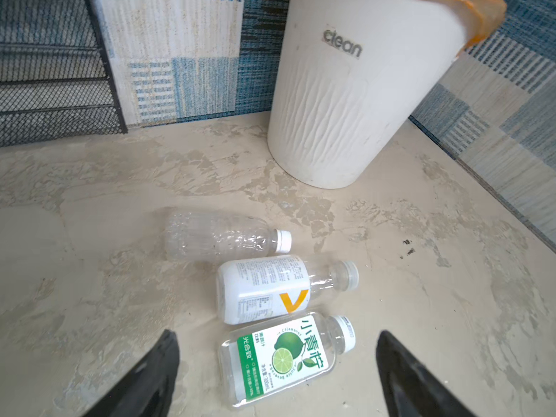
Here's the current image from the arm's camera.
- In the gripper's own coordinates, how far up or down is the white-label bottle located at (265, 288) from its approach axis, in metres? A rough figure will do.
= down by 0.11
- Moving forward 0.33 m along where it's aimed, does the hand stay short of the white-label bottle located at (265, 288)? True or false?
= False.
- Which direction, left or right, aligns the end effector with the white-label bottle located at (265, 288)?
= left
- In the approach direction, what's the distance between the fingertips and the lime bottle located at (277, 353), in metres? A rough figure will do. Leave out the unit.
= 0.10
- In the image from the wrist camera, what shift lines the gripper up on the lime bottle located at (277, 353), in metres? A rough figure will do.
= left by 0.00; down by 0.16
